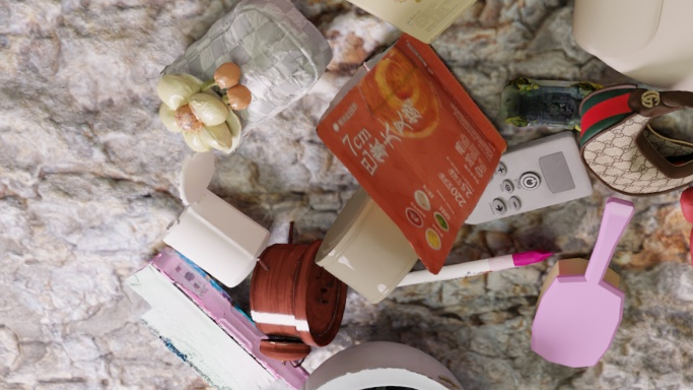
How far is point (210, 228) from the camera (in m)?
0.97
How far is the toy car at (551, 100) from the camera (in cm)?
91.7
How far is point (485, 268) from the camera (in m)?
1.01
